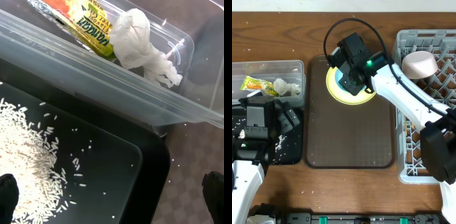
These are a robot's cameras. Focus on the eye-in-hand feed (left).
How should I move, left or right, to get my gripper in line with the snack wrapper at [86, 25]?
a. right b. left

b

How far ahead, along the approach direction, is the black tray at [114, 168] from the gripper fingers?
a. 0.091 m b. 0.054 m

a

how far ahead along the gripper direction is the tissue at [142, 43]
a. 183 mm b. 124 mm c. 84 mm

b

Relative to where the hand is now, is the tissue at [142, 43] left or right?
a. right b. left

a

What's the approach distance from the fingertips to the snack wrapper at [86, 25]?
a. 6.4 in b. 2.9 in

a

